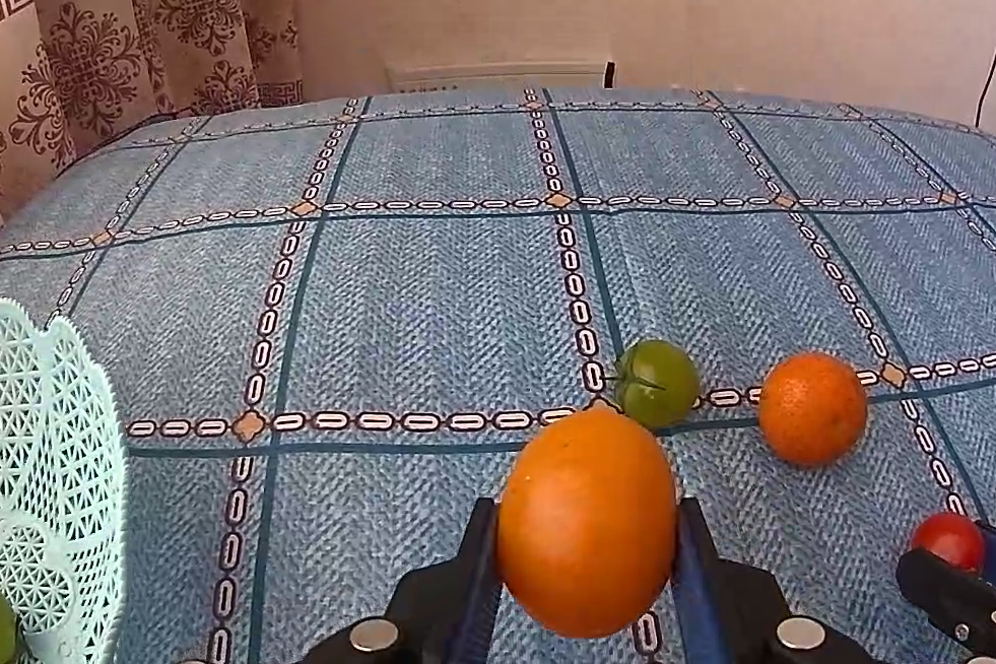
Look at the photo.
**How wide does the orange fruit located at (586, 510) measure? A rough figure will do.**
Around 33 mm

